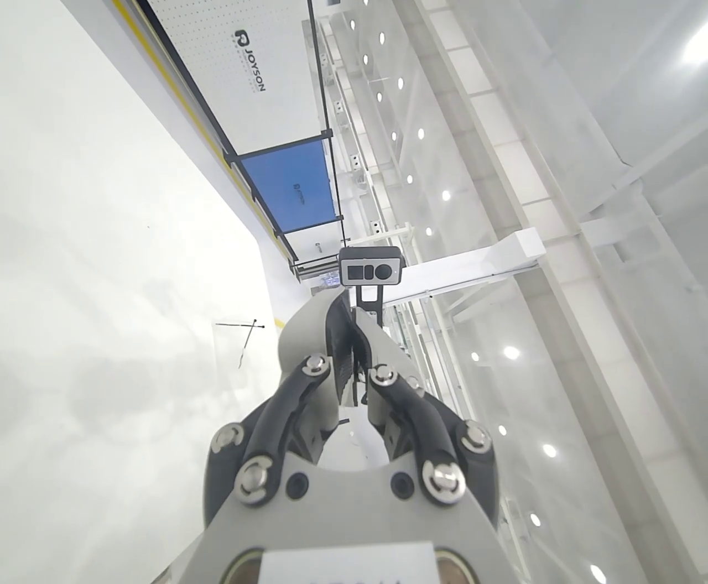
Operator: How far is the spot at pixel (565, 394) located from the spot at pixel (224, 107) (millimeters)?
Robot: 4406
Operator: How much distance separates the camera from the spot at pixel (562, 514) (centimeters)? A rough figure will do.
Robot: 324
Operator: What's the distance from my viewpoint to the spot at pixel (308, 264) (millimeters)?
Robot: 4024
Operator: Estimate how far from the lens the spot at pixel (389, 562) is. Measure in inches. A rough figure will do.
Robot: 2
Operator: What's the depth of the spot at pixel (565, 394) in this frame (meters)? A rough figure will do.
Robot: 2.97
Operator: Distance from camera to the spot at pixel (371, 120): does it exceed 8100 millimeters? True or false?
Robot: false
